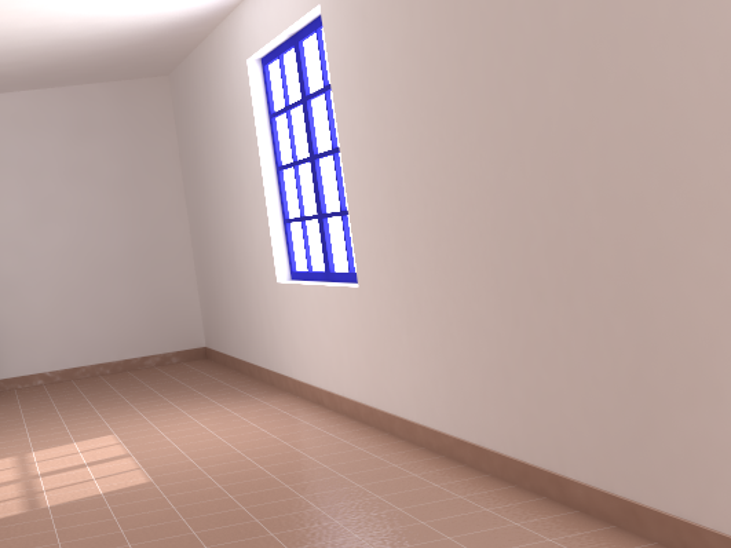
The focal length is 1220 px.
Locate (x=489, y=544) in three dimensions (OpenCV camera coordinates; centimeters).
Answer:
(38, 84, 387)

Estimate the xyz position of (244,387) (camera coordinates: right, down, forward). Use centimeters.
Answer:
(-83, 78, 835)

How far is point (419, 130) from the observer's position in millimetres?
5039

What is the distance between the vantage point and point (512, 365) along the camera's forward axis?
14.8ft

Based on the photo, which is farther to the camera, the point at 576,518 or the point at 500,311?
the point at 500,311

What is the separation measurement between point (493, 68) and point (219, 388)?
4672 mm

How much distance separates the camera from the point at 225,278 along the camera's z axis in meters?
9.40

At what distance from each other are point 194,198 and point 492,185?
603 cm

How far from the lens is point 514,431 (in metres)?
4.58

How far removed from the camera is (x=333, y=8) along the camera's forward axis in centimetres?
587

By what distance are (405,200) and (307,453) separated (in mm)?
1300

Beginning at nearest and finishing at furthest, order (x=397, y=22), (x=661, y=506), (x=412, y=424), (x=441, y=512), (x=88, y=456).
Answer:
1. (x=661, y=506)
2. (x=441, y=512)
3. (x=397, y=22)
4. (x=412, y=424)
5. (x=88, y=456)

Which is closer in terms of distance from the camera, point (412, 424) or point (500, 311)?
point (500, 311)

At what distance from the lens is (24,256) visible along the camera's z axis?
10174 mm

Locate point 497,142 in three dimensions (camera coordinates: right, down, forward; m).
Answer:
(0.46, -0.46, 4.34)

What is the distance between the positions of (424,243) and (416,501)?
1.16 m

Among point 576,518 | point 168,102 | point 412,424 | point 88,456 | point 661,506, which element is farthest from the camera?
point 168,102

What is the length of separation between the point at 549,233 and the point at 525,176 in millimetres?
232

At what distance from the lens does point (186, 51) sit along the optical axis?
9.32 meters

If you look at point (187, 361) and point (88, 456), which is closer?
point (88, 456)

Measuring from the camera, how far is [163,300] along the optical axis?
10539 mm

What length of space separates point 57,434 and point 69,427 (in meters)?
0.22

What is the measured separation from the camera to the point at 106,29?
7864 millimetres
